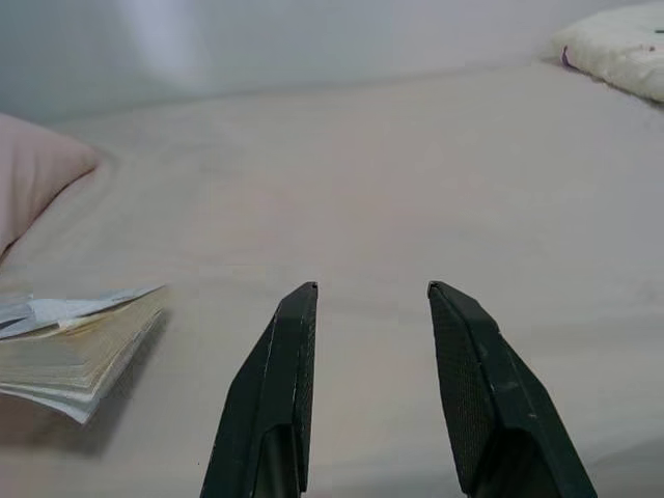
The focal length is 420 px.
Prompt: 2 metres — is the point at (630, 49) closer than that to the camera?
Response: Yep.

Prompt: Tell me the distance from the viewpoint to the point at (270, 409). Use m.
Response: About 0.068 metres.

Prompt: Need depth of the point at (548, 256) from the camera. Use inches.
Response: Looks like 15.7 inches.

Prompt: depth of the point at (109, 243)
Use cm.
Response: It's about 50.0 centimetres away.

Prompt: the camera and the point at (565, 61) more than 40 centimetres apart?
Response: Yep.

